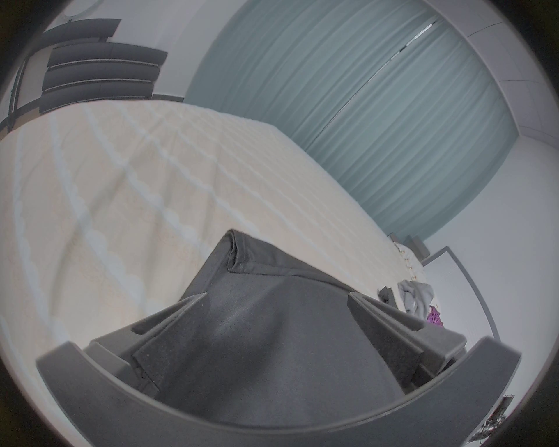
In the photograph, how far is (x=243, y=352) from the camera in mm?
104

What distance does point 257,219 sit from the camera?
236mm

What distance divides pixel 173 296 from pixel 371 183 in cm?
162.9

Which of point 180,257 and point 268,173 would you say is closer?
point 180,257

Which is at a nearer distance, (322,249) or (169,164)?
(169,164)

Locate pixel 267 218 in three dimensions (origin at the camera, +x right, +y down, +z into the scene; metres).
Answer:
(-0.020, -0.009, 0.254)

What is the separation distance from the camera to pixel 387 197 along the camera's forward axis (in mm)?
1331

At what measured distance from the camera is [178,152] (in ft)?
0.709

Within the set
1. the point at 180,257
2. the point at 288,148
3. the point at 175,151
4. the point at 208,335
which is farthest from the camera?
the point at 288,148

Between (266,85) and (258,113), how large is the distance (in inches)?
11.59

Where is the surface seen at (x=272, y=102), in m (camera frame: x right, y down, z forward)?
(-0.067, -1.159, 1.210)

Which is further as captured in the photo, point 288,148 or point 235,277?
point 288,148

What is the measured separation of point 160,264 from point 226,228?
0.291 feet

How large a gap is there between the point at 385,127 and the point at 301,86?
2.736 feet

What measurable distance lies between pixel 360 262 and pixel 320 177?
1.741ft

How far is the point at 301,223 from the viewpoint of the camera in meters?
0.318

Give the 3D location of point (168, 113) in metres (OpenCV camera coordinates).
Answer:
(-0.276, -0.273, 0.269)

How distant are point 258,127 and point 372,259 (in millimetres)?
806

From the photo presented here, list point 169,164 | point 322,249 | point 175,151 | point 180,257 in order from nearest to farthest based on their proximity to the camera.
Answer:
point 180,257 < point 169,164 < point 175,151 < point 322,249

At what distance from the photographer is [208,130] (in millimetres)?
335

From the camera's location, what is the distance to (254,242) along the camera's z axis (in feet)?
0.624

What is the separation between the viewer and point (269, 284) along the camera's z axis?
0.551 ft

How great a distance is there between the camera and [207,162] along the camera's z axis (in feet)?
0.811
